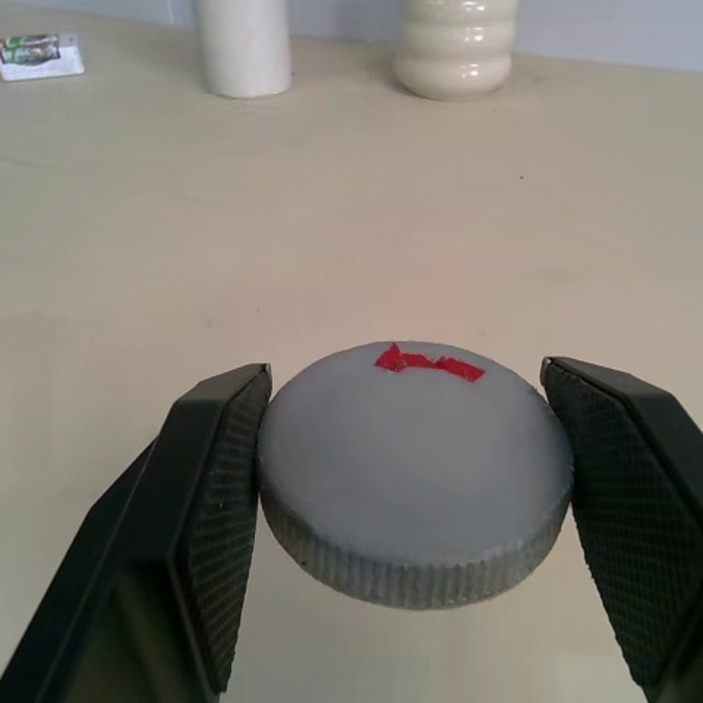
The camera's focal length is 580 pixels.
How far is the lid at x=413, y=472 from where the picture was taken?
Roughly 7.7 cm.
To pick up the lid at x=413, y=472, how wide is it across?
Roughly 4.5 cm.
